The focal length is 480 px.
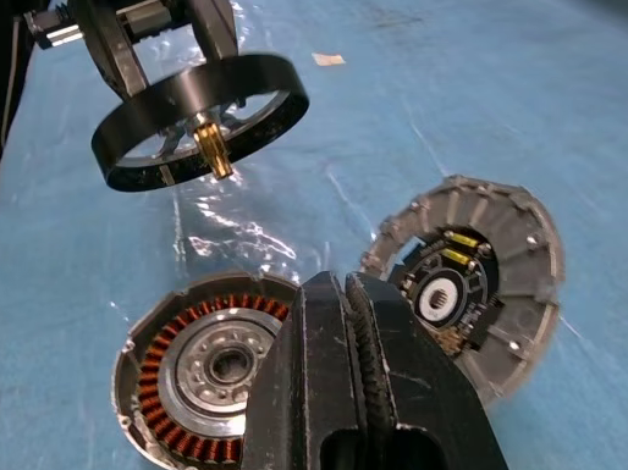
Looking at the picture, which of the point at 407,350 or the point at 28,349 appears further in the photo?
the point at 28,349

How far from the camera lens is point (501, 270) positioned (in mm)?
154

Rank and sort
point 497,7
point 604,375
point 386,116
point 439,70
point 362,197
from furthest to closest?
1. point 497,7
2. point 439,70
3. point 386,116
4. point 362,197
5. point 604,375

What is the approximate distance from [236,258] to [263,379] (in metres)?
0.214

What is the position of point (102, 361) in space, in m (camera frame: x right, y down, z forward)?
(-0.107, 0.064, 0.238)

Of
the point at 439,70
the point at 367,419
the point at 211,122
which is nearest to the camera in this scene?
the point at 367,419

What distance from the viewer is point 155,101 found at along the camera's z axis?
15.6 cm

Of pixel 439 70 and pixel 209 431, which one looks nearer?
pixel 209 431

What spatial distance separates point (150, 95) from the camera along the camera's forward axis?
0.155 m

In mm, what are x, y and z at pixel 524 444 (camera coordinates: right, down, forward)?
(88, 88, 204)

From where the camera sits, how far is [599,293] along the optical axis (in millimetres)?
258

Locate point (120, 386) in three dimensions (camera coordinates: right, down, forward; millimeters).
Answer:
(-78, 61, 190)

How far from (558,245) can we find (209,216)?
21.7 centimetres

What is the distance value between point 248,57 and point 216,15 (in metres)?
0.036

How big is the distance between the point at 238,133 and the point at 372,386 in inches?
6.15

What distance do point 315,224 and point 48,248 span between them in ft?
0.557

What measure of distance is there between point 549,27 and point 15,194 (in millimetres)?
502

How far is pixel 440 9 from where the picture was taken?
1.761ft

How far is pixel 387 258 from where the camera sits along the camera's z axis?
204 millimetres

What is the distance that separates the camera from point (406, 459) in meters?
0.062

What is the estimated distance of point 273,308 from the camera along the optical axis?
8.78 inches

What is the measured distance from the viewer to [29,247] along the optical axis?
11.75 inches

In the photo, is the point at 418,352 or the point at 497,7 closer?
the point at 418,352
